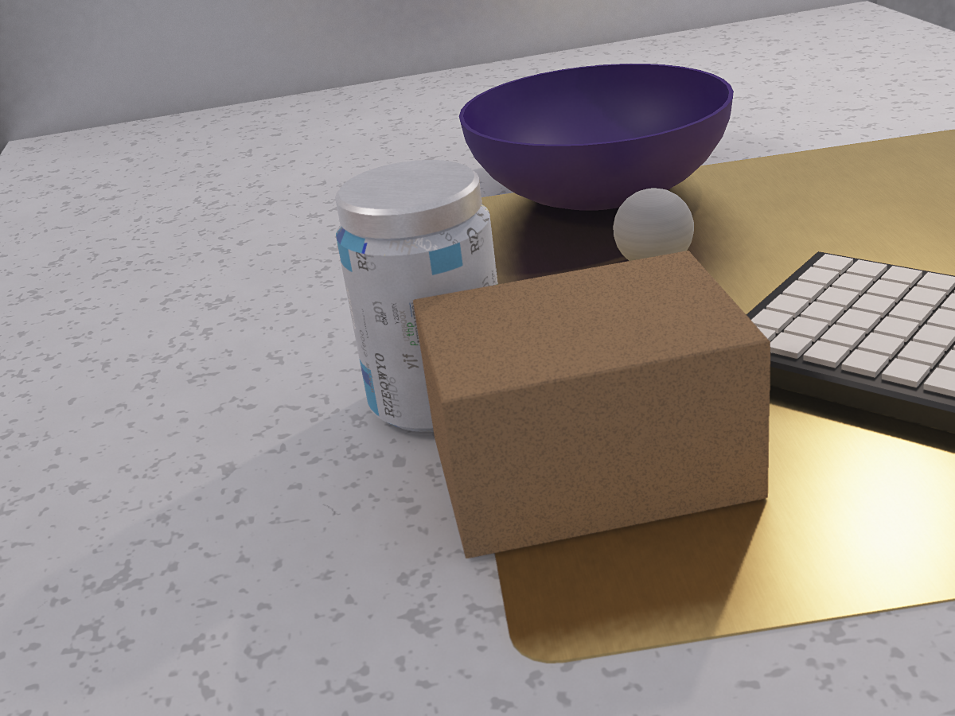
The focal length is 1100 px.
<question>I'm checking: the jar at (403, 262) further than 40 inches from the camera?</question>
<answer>no</answer>
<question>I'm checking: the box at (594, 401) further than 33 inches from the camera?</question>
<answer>no</answer>
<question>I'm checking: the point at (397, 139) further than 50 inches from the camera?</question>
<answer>no</answer>
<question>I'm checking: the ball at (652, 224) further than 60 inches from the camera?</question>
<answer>no</answer>
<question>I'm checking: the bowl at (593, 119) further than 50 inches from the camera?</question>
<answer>no</answer>
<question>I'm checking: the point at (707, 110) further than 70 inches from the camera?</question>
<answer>no</answer>
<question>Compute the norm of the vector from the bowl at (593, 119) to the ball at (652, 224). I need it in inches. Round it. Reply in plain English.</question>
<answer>Roughly 9 inches in a straight line.</answer>
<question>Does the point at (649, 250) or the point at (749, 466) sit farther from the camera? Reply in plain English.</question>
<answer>The point at (649, 250) is further away.</answer>
